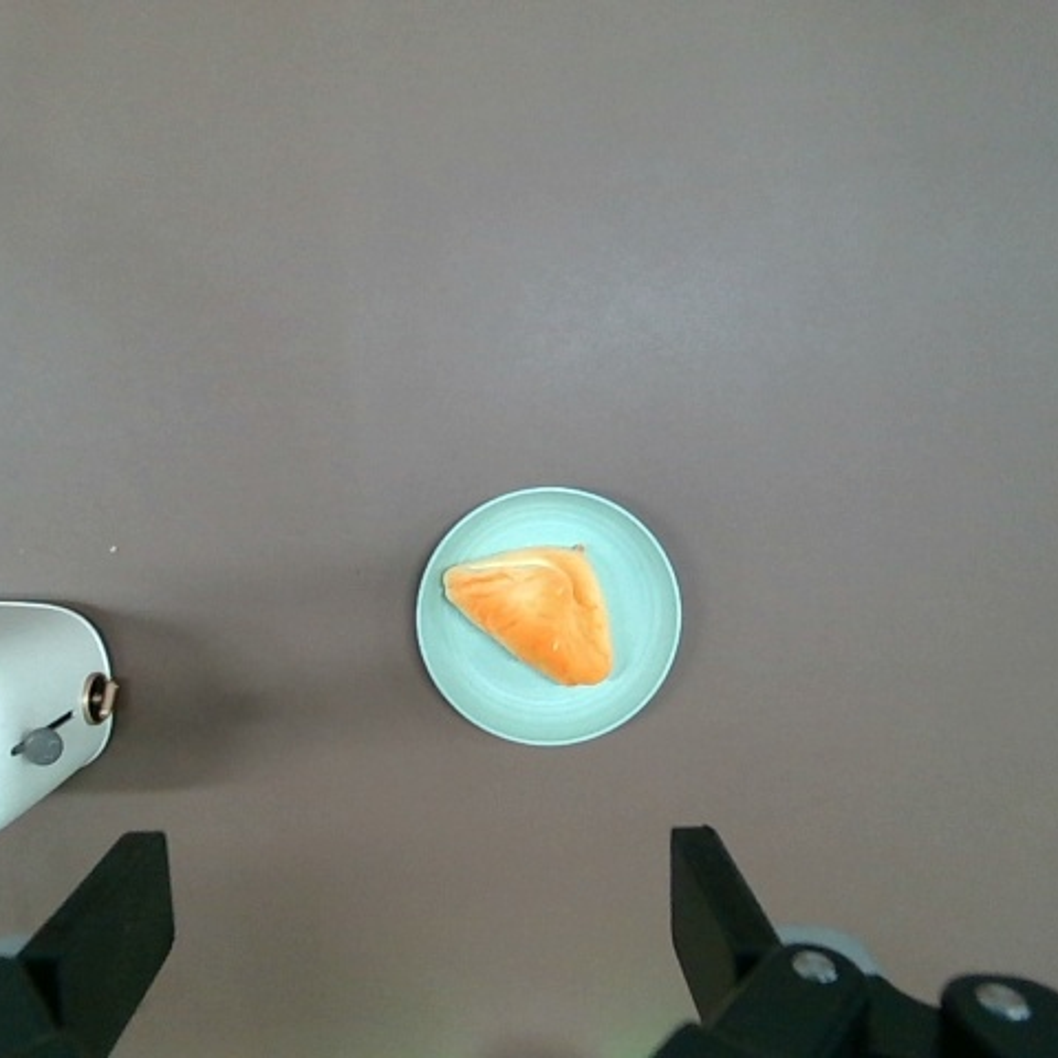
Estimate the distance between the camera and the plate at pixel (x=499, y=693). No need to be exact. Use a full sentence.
The camera sees the plate at pixel (x=499, y=693) at a depth of 66 cm.
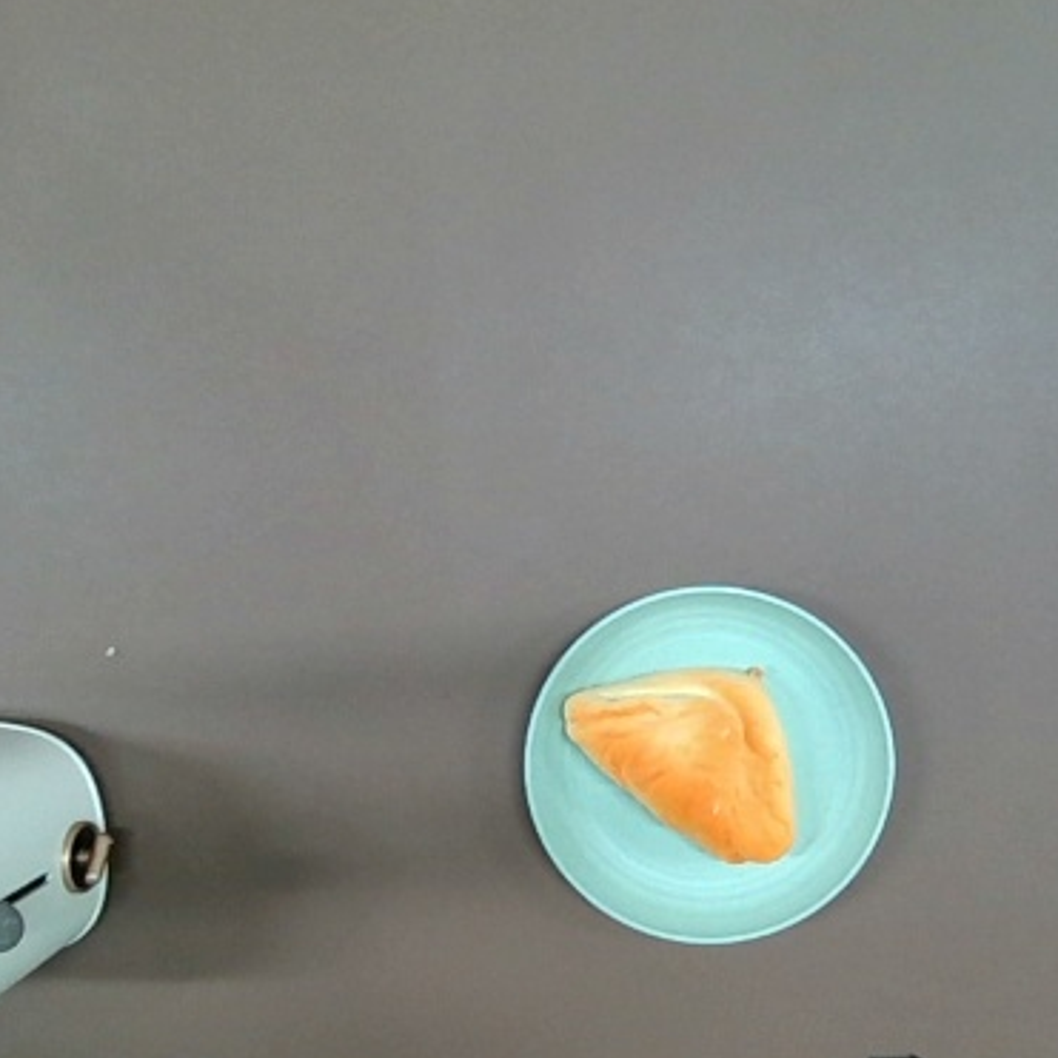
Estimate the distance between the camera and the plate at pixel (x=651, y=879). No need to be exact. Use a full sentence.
The camera sees the plate at pixel (x=651, y=879) at a depth of 62 cm.
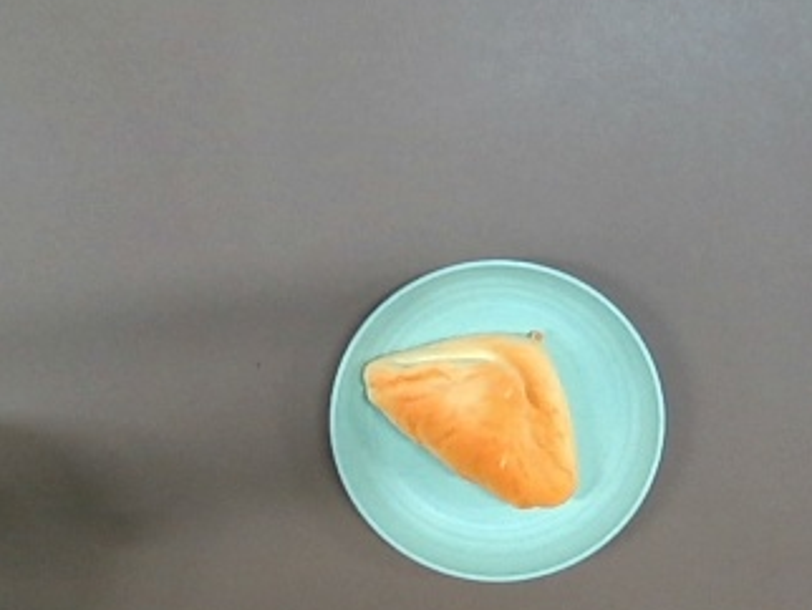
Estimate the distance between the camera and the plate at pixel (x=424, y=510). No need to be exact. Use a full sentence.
The camera sees the plate at pixel (x=424, y=510) at a depth of 61 cm.
